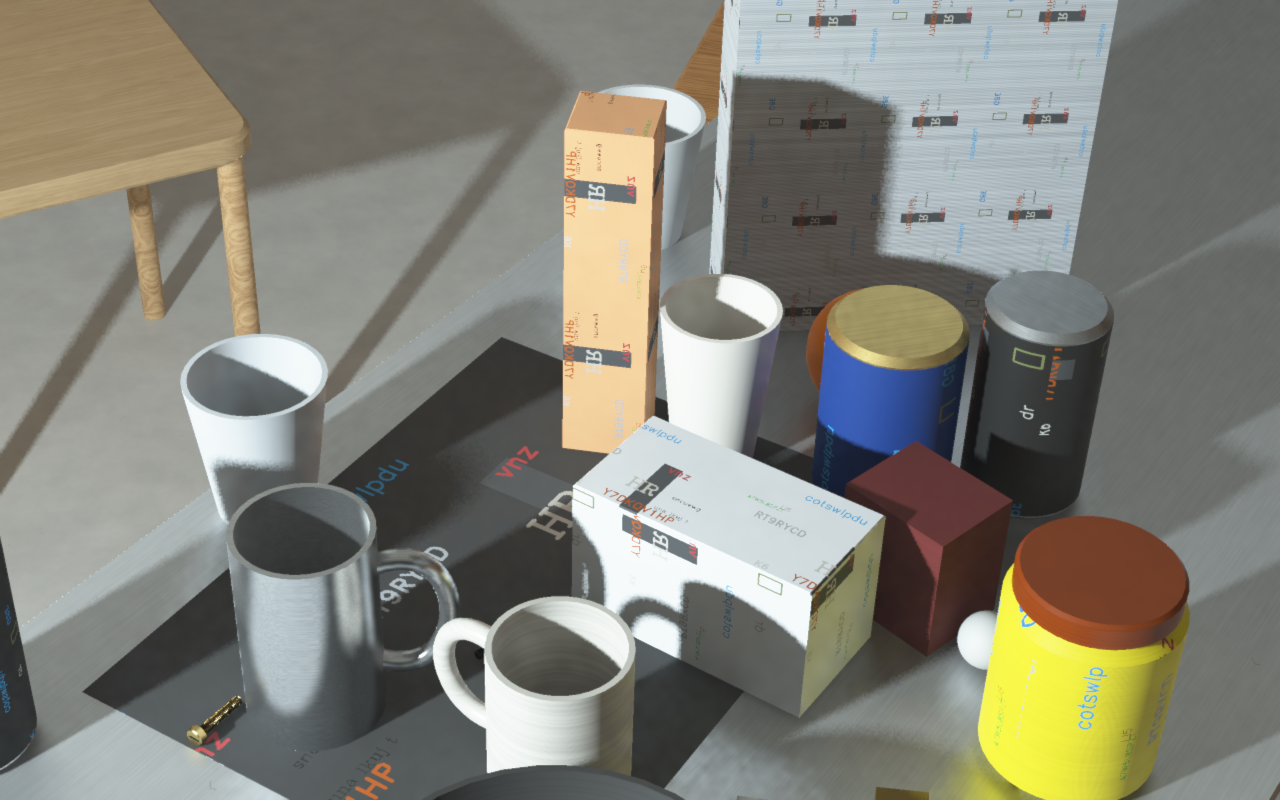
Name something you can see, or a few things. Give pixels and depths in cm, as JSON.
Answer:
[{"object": "bolt", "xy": [213, 721], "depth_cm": 99.3}, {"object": "cup", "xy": [256, 390], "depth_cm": 112.3}]

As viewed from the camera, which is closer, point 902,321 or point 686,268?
point 902,321

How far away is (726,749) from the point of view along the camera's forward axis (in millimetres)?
997

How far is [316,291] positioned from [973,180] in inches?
64.51

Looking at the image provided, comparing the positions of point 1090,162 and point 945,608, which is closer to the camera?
point 945,608

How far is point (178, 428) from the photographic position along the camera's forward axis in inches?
98.50

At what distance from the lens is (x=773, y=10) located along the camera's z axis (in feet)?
3.748

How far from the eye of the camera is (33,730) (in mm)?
985

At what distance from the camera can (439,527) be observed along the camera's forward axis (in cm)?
111.9

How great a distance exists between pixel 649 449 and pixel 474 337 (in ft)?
0.800

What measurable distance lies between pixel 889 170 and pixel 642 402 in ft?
0.670

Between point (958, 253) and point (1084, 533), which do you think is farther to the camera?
point (958, 253)

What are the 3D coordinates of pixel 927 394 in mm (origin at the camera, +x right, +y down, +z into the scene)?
(147, -3, 1077)

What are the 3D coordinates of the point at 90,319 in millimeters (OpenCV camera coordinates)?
(-696, -102, 2676)

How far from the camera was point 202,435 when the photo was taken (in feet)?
3.521

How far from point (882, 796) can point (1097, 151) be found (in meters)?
0.654

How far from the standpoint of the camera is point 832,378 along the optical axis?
109.4 cm

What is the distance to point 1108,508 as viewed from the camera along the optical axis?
114.8 cm
